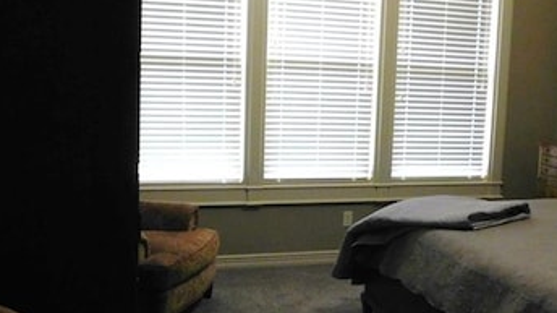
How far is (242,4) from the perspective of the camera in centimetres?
452

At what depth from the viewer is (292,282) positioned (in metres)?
4.36

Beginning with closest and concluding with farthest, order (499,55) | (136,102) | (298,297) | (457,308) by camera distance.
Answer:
(136,102) → (457,308) → (298,297) → (499,55)

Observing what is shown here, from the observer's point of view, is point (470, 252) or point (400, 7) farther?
point (400, 7)

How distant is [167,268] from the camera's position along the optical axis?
3.30 meters

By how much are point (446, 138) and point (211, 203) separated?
73.7 inches

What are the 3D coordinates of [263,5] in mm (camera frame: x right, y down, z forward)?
(-103, -1023, 4523)

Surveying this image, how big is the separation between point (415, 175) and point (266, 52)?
4.87ft

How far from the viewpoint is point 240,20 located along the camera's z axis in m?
4.54

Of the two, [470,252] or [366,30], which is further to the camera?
[366,30]

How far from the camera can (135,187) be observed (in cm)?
183

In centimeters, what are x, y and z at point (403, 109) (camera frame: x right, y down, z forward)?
(94, -35, 492)

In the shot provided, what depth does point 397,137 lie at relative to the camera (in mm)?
4937

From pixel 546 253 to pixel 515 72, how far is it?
2.89 meters

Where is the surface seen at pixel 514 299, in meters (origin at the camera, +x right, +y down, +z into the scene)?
(0.84, 0.51, 2.33)

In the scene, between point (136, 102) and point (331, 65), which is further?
point (331, 65)

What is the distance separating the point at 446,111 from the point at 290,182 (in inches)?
52.6

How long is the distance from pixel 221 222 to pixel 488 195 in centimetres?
214

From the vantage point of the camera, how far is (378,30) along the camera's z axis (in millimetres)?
4769

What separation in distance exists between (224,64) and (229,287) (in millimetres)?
1501

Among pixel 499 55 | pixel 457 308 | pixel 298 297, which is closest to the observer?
pixel 457 308

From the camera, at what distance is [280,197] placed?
4724mm

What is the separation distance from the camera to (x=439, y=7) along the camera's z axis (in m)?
4.89
